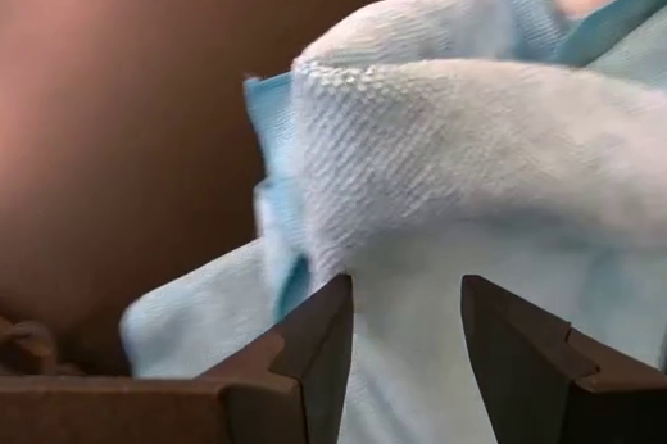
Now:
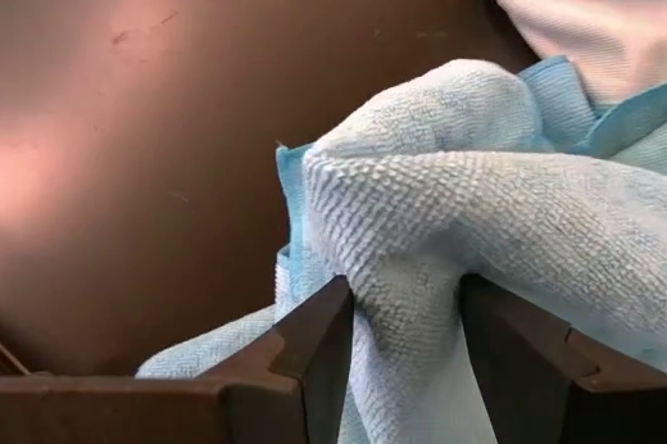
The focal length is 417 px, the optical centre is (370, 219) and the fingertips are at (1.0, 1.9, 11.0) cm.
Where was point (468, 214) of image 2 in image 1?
[449, 127]
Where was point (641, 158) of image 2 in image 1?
[608, 69]
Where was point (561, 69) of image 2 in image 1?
out of view
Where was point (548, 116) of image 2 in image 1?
[519, 33]
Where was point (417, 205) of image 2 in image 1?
[400, 119]
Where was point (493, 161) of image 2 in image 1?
[474, 71]
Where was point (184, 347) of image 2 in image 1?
[171, 286]
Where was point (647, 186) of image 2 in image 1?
[614, 94]
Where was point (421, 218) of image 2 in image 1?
[403, 132]
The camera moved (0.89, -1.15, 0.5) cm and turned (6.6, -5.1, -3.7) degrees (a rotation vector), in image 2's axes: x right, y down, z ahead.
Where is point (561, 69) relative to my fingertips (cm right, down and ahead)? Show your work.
In image 1: out of view, so can't triangulate
Estimated depth ≈ 19.1 cm
Right of the camera = (x - centre x) × depth / focal length = (561 - 370) × 19.1 / 417 = 8.7 cm
Down from the camera = (y - centre y) × depth / focal length = (69 - 219) × 19.1 / 417 = -6.9 cm
Offset = (right, down, depth) - fingertips = (8.7, -6.9, 19.1) - (1.0, 1.9, 11.0) = (7.7, -8.8, 8.1) cm
Between the fingers? no
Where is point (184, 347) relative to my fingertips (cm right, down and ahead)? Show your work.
In image 1: (171, 286)
Lens distortion: small
Without the rotation = (171, 286) rotated by (-6.6, 5.1, 3.7) degrees = (206, 321)
Shift in y = 321 - 347 = -26 px
Pixels from centre = 321 - 219 = 102 px
Depth = (focal length × move down - pixels from centre × move ahead) / shift = (417 × (-1.15) - 102 × 0.5) / (-26) = (-479.55 - 51) / (-26) = -530.55 / (-26) = 20.4 cm
Right of the camera = (x - centre x) × depth / focal length = (184 - 370) × 20.4 / 417 = -9.1 cm
Down from the camera = (y - centre y) × depth / focal length = (347 - 219) × 20.4 / 417 = 6.3 cm
Offset = (right, down, depth) - fingertips = (-9.1, 6.3, 20.4) - (1.0, 1.9, 11.0) = (-10.1, 4.4, 9.4) cm
Between the fingers? no
